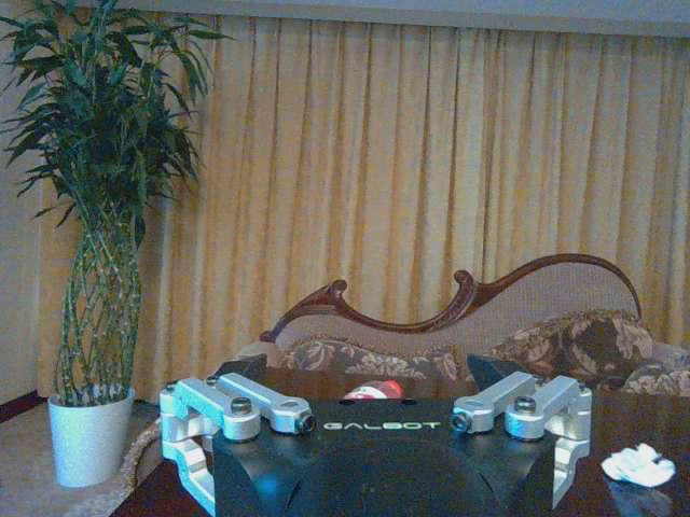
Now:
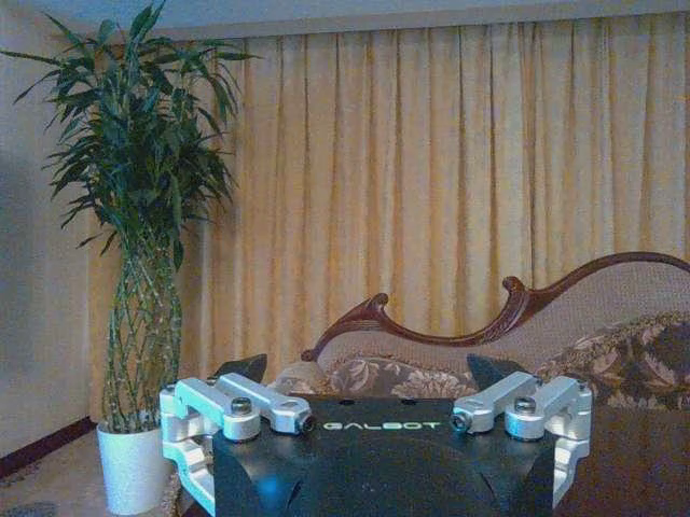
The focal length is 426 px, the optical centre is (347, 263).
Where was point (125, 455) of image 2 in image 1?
[78, 428]
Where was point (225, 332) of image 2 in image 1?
[184, 310]
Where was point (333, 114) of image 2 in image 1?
[303, 101]
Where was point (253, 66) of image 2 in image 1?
[225, 46]
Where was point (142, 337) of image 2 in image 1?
[99, 312]
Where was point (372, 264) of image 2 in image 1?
[333, 251]
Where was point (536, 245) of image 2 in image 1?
[487, 241]
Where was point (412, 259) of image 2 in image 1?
[371, 248]
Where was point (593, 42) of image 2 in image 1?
[551, 55]
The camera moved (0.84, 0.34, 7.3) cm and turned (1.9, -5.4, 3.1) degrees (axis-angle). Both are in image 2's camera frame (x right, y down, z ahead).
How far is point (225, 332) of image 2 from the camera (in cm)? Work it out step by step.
Same point in image 1: (184, 310)
Lens distortion: small
With the camera's turn undone = (184, 310) rotated by (-1.9, 5.4, -3.1) degrees = (231, 330)
Shift in x = 231 - 225 = 6 px, too small to triangulate
Depth by eye ≈ 249.2 cm
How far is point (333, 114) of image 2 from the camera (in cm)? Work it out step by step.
Same point in image 1: (303, 101)
Lens distortion: small
With the camera's turn undone = (303, 101) rotated by (-1.9, 5.4, -3.1) degrees = (335, 119)
Shift in y = 119 - 114 = 5 px, too small to triangulate
Depth by eye ≈ 243.1 cm
